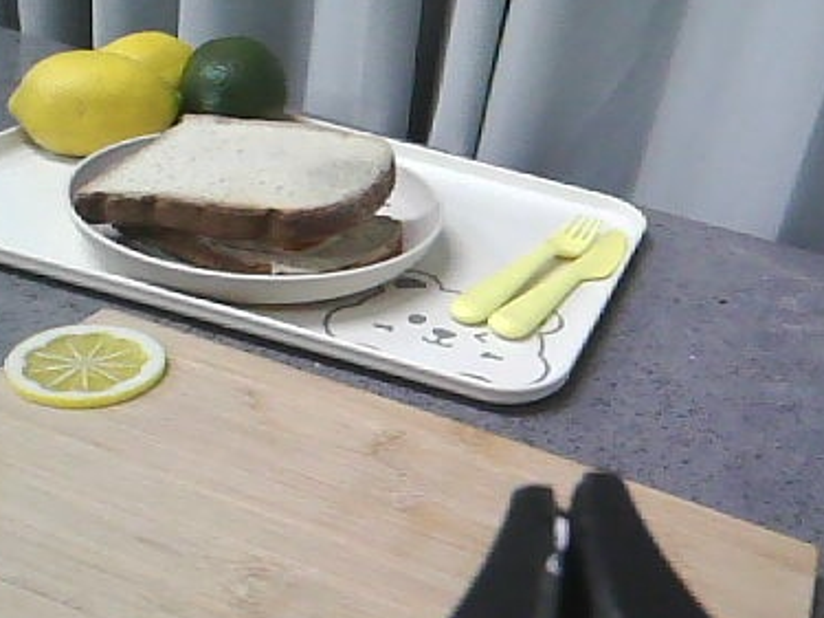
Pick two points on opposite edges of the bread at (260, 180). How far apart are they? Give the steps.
Actual span ~ 14.1 cm
Edges: (120, 162), (386, 198)
Apparent span = sqrt((386 - 120)**2 + (198 - 162)**2) = 268 px
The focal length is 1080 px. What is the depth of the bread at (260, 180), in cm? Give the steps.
Distance = focal length * actual span / apparent span = 1080 * 14.1 / 268 = 56.8 cm
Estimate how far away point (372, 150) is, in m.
0.578
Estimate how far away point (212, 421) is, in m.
0.425
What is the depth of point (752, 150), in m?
0.743
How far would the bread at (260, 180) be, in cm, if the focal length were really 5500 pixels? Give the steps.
Distance = focal length * actual span / apparent span = 5500 * 14.1 / 268 = 289.4 cm
